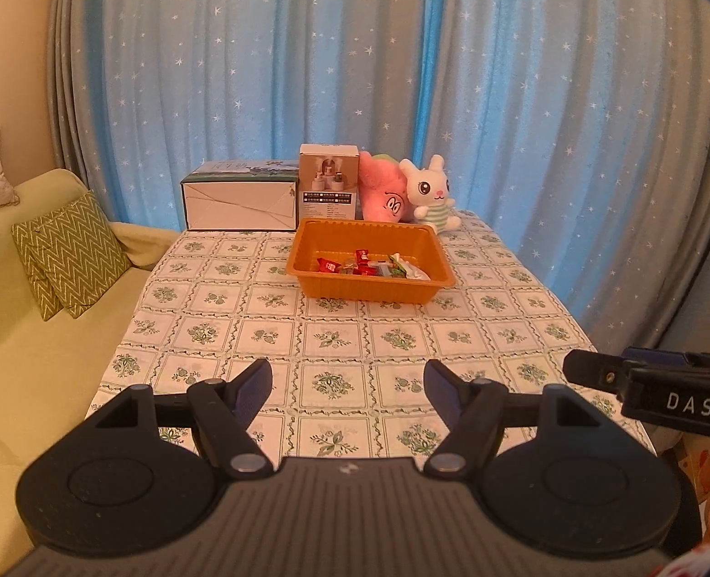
* **depth reading for the spot at (96,452) (cm):** 5.1
* **camera depth of the spot at (222,55) (cm):** 82.6
* **estimated depth of the spot at (531,459) (cm):** 5.7
* **farther of the spot at (510,258) and the spot at (240,362):** spot at (510,258)
